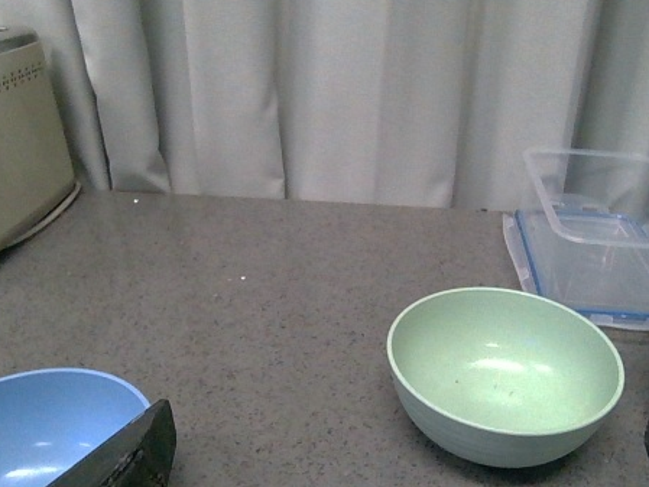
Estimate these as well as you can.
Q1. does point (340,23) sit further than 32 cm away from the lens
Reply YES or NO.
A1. YES

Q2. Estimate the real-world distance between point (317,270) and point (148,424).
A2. About 44.5 cm.

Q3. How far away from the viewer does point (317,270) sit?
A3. Estimated at 53.5 cm.

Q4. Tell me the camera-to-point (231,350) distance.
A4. Depth: 42.9 cm.

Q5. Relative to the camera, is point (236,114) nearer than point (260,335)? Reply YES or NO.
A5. NO

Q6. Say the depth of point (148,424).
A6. It's 9.0 cm away.

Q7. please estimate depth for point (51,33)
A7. Estimated at 63.3 cm.

